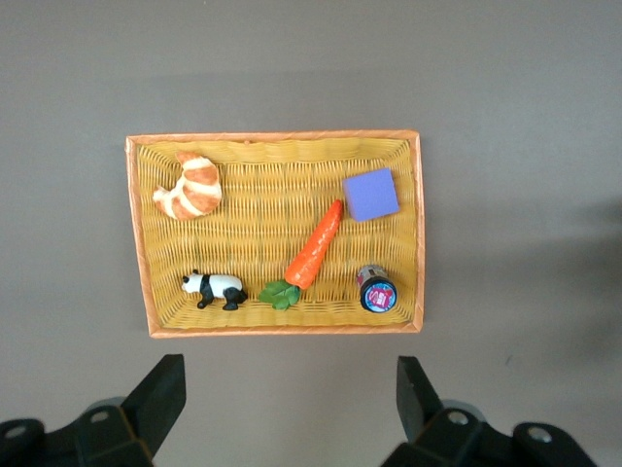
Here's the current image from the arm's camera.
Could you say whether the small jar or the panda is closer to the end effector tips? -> the small jar
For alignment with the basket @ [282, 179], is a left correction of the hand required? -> yep
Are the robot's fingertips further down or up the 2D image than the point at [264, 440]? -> up
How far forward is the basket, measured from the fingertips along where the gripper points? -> 41.4 centimetres
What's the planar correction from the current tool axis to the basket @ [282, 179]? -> left by 3.8 centimetres, up by 11.4 centimetres
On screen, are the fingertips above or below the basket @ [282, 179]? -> below
